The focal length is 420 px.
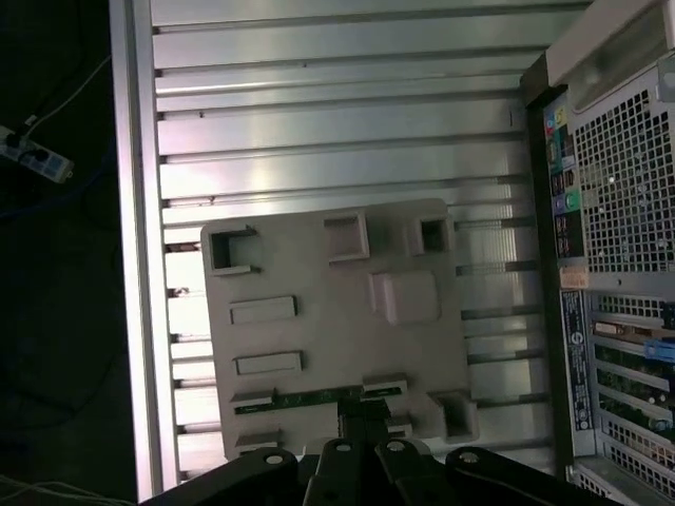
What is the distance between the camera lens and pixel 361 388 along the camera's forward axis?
1.166ft

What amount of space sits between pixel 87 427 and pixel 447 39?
131.9cm

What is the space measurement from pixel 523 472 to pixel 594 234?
0.26 metres

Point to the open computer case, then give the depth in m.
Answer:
(617, 211), 0.280 m

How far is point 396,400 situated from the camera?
1.177ft

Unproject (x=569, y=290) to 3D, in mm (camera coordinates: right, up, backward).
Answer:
(197, -27, -352)

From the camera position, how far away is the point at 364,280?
0.36 metres

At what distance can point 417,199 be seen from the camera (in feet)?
1.21

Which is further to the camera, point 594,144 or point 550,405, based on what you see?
point 550,405

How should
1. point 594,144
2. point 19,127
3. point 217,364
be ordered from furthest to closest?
point 19,127, point 217,364, point 594,144

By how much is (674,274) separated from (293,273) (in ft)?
0.86

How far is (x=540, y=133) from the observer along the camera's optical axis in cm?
35.9

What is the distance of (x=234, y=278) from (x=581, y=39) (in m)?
0.32

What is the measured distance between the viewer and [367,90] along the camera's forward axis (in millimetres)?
378

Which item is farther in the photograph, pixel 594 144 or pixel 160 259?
pixel 160 259

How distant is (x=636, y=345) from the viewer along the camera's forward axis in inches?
11.53

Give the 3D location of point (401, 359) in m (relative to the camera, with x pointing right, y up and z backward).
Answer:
(0.055, -0.088, -0.362)

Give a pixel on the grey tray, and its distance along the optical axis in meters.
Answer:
(338, 317), 0.361 meters

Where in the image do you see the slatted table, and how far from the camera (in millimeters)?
(317,117), 376 millimeters

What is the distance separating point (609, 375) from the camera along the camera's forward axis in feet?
1.07
